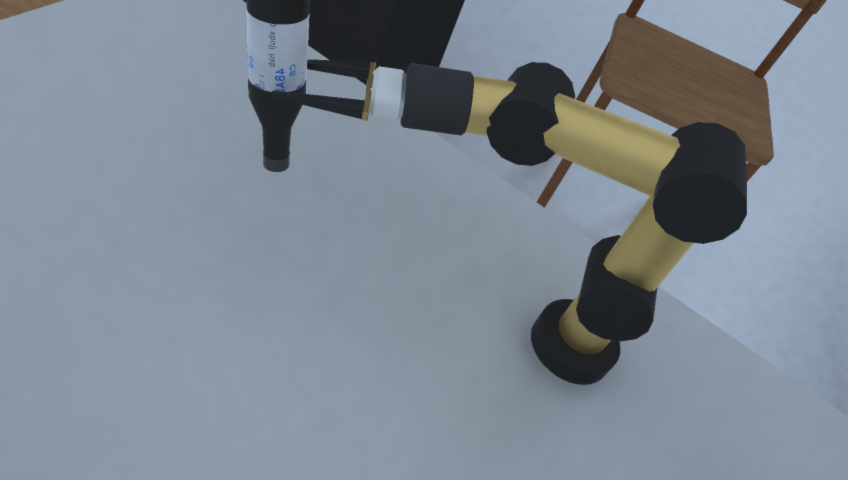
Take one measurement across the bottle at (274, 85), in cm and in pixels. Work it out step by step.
Physical size: about 5.8 cm
Opposite edges: (248, 85), (305, 85)
Size in the image = 305 - 248 = 57 px
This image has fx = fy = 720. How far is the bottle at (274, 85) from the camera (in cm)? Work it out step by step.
Depth = focal length * physical size / size in the image = 720 * 5.8 / 57 = 73.3 cm
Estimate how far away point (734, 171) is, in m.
0.626
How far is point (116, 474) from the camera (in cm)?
61.7
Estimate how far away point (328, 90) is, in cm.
106.0
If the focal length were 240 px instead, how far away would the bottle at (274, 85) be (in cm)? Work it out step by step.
Depth = focal length * physical size / size in the image = 240 * 5.8 / 57 = 24.4 cm
